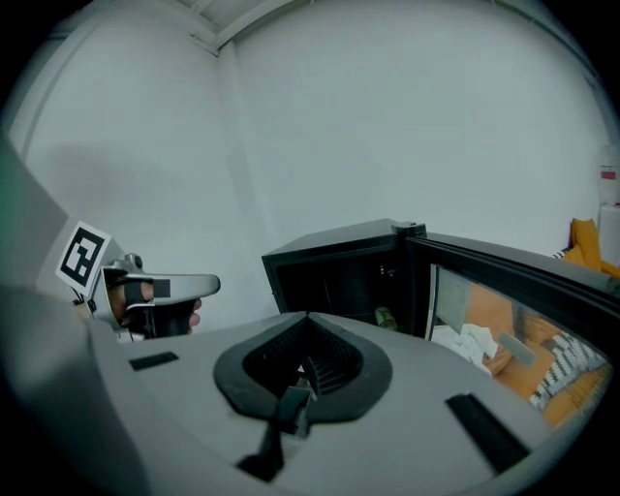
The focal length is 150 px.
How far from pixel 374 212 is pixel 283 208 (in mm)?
424

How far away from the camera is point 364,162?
540 millimetres

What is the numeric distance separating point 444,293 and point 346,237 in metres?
0.233

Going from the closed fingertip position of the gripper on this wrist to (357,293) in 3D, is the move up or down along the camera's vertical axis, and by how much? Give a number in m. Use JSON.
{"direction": "down", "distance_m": 0.174}

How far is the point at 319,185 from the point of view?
0.627 metres

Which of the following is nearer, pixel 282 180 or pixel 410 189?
pixel 410 189

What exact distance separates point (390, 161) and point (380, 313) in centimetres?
59.5

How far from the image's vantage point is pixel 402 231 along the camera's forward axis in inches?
9.99

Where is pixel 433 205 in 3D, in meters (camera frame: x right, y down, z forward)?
(0.500, -0.152, 0.483)

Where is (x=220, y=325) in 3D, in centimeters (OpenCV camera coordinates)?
(-39.4, 35.9, 53.3)

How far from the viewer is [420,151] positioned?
0.447 meters

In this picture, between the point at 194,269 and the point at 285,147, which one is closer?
the point at 194,269

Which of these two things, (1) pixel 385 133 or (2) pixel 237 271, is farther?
(2) pixel 237 271

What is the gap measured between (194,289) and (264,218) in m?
0.622

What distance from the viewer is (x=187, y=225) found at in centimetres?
49.0

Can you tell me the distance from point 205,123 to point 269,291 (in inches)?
40.24

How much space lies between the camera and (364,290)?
616mm

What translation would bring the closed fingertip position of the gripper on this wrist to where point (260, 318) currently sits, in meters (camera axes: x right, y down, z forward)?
(-0.276, 0.369, 0.639)

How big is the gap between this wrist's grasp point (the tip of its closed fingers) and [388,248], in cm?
24.0

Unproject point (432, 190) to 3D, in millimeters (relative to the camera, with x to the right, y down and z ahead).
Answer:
(490, -212, 470)

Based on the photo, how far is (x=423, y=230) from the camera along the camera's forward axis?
214mm

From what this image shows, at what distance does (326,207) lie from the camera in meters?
0.641

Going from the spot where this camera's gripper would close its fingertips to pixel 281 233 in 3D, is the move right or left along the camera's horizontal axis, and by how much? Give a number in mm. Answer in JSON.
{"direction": "left", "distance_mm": 143}

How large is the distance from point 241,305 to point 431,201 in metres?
0.978

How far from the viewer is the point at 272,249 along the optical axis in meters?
0.739
